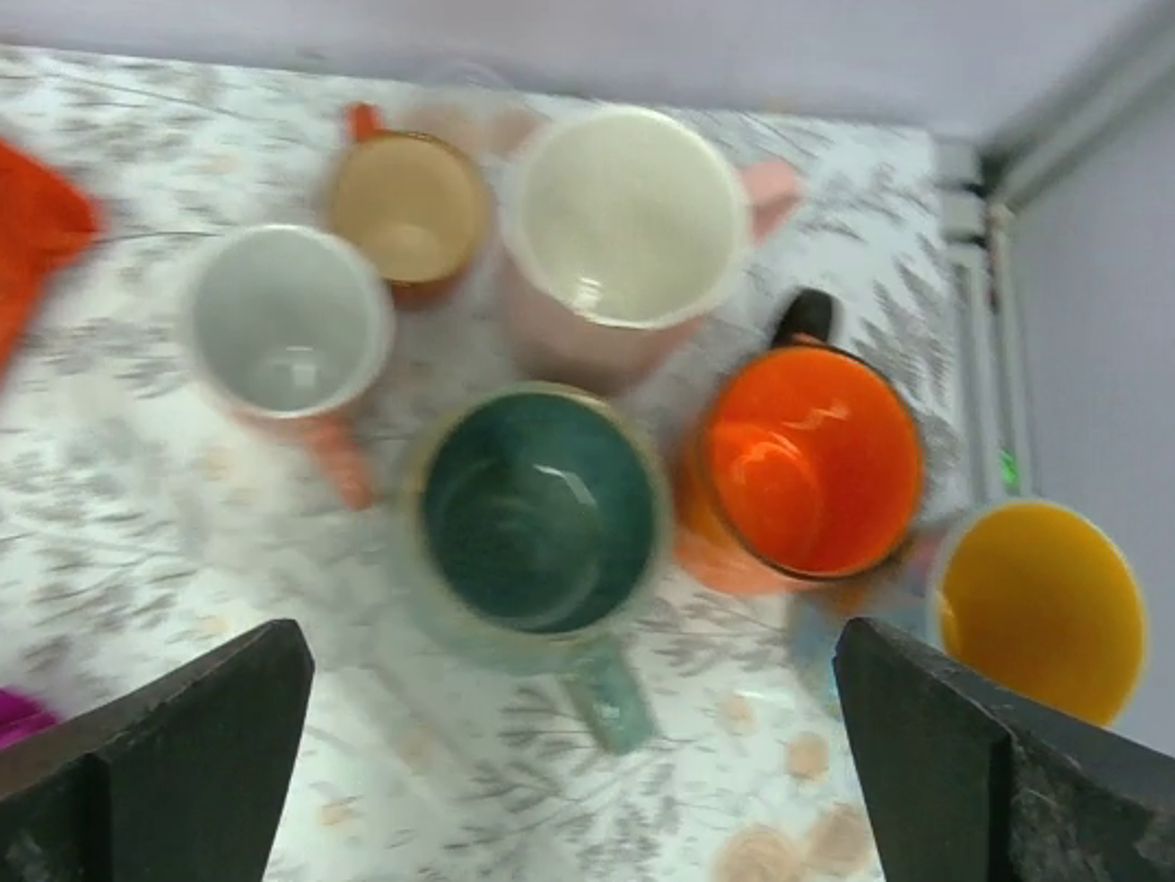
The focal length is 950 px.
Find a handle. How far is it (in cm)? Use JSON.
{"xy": [602, 686], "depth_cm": 33.2}
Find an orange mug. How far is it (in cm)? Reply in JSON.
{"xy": [801, 462], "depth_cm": 42.6}
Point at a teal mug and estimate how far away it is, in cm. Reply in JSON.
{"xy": [537, 489], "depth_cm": 40.4}
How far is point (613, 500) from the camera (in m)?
0.381
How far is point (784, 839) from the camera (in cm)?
40.5
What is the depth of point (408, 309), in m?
0.401
